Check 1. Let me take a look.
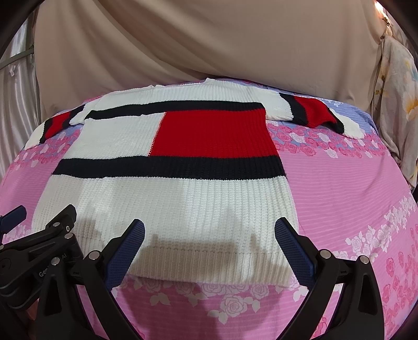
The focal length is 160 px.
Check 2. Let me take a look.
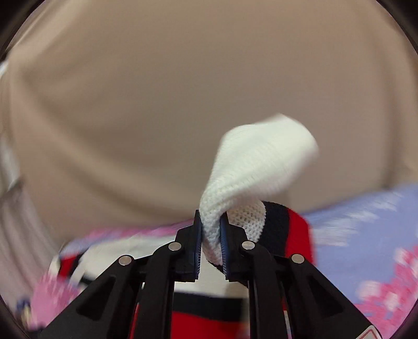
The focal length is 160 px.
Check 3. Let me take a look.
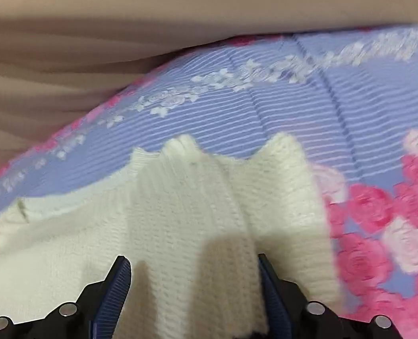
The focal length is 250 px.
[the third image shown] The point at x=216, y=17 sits 260 mm from the camera.
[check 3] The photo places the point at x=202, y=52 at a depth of 315 mm.
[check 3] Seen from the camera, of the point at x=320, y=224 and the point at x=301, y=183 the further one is the point at x=301, y=183.
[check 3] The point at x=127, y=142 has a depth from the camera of 250 mm.
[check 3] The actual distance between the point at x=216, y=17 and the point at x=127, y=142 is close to 185 mm.
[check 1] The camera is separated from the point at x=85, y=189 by 211 mm.
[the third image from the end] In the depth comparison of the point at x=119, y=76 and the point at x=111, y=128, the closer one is the point at x=111, y=128.
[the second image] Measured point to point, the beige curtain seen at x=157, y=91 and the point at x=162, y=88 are 9 mm apart.
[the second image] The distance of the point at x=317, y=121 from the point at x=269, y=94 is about 87 mm.
